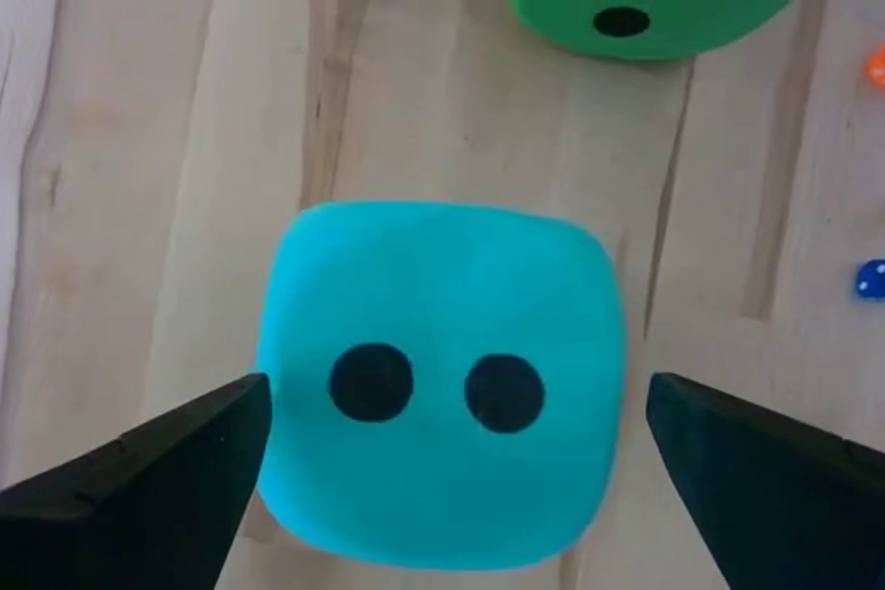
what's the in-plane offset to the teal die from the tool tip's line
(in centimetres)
left 0.5 centimetres, up 0.3 centimetres
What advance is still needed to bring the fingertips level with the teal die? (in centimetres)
0.9 centimetres
